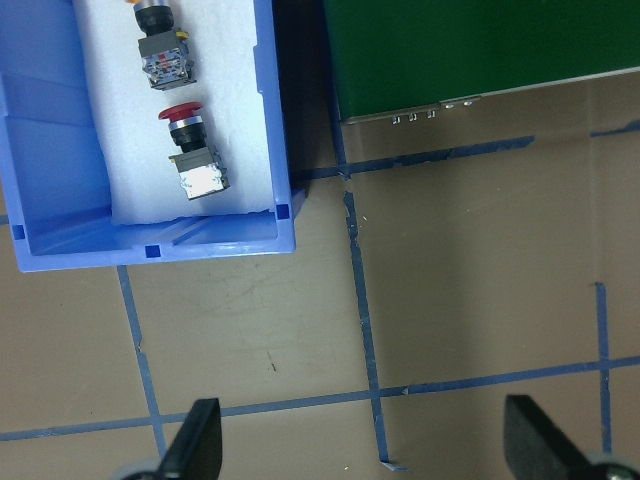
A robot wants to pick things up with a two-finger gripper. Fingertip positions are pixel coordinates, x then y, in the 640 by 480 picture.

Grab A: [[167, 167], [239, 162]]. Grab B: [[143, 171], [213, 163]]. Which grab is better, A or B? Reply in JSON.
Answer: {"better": "A", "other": "finger_hits_object"}

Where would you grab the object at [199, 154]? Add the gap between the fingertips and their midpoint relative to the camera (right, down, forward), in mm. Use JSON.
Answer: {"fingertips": [[167, 162], [227, 141]], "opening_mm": 58, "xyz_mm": [-112, -81, 416]}

